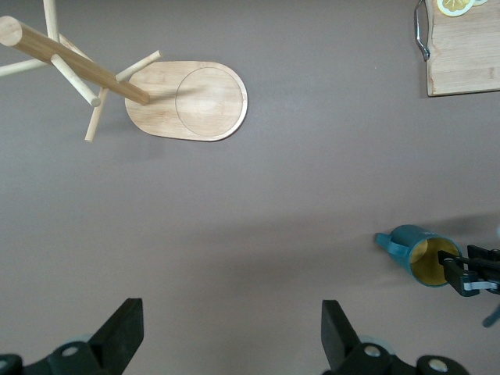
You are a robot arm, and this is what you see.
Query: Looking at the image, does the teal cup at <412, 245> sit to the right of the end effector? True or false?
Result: true
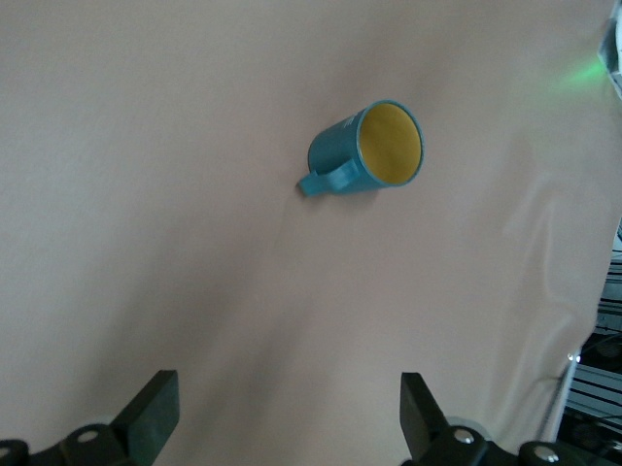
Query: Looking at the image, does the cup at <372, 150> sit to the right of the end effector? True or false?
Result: true
